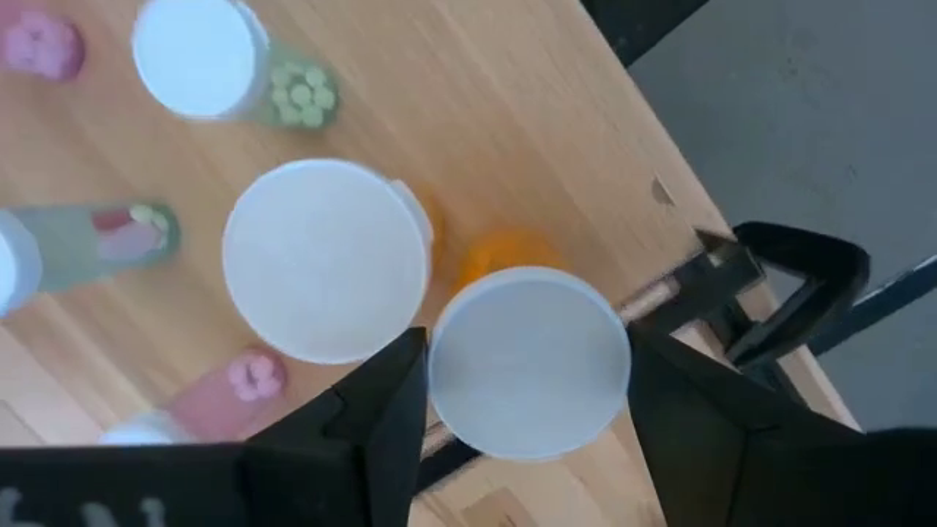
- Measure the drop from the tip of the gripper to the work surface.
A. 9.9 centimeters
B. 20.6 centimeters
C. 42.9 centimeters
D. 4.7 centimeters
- B
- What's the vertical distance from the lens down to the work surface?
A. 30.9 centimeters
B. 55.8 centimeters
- A
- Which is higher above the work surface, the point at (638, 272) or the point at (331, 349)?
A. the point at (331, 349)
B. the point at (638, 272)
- A
